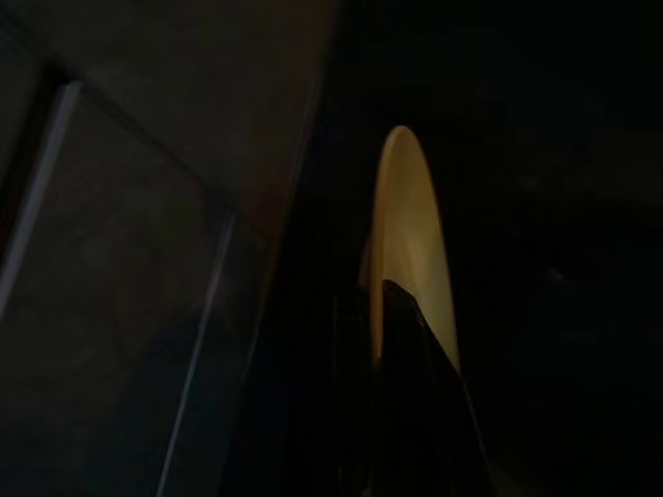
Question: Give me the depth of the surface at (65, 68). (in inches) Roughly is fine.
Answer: Roughly 8 inches

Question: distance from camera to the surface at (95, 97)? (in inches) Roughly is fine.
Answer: Roughly 8 inches

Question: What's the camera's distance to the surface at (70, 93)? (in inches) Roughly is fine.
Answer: Roughly 8 inches

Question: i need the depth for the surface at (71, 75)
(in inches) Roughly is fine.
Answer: Roughly 8 inches

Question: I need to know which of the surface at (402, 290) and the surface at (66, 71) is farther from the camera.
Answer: The surface at (66, 71)

